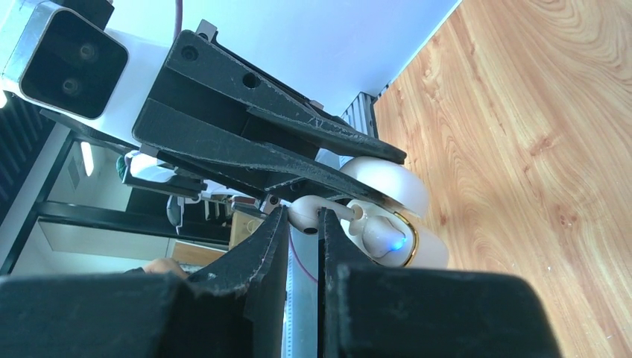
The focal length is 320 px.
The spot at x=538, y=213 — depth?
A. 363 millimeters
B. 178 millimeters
A. 363 millimeters
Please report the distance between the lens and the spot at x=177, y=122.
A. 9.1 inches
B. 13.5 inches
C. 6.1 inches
C. 6.1 inches
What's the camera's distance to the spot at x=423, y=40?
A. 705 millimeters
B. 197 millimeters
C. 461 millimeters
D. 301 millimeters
A. 705 millimeters
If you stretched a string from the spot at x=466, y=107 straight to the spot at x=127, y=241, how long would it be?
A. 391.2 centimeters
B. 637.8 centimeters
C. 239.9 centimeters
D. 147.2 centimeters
A. 391.2 centimeters
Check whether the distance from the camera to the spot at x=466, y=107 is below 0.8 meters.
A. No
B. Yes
B. Yes
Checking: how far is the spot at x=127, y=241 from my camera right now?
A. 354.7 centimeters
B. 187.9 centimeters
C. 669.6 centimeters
A. 354.7 centimeters
